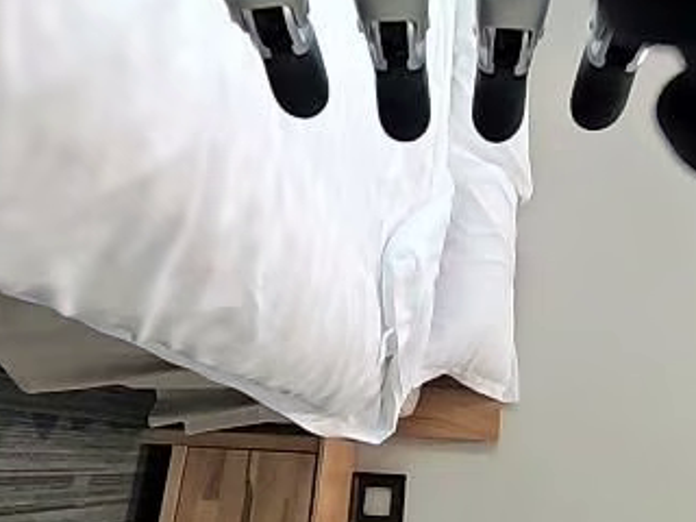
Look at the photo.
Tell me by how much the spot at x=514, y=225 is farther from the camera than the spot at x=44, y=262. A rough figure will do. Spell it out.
One hundred seven centimetres.

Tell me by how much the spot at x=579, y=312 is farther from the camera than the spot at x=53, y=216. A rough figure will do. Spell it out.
One hundred thirteen centimetres.

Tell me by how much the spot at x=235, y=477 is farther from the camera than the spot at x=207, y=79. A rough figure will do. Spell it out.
Ninety centimetres.

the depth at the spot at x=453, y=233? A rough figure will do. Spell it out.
One hundred thirty-seven centimetres.

